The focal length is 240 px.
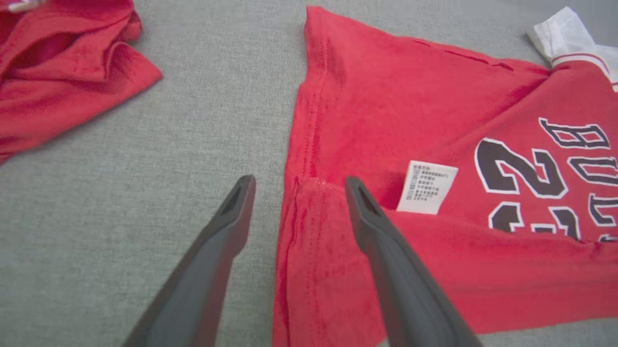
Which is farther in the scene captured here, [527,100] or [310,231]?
[527,100]

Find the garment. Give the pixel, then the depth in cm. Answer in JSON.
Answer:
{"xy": [411, 120], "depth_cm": 17.8}

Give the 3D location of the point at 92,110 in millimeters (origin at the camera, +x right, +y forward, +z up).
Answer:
(-135, 144, 36)

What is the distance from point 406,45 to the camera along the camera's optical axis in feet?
0.681

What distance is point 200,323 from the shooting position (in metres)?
0.055

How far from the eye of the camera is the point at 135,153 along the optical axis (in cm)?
14.6

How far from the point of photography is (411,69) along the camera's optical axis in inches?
7.89

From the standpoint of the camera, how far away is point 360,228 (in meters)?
0.081

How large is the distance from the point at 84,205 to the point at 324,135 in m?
0.149

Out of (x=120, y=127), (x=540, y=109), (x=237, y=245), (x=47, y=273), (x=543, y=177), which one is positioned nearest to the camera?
(x=237, y=245)

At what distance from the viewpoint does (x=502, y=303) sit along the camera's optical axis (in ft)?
0.442

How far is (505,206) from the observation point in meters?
0.159

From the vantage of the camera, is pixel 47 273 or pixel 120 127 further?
pixel 120 127

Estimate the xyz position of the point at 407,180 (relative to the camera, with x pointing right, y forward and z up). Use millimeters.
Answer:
(55, 130, -8)

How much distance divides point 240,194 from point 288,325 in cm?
7.4

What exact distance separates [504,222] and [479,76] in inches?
5.22

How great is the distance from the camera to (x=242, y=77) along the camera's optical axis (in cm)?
17.7

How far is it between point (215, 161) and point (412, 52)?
18.9cm
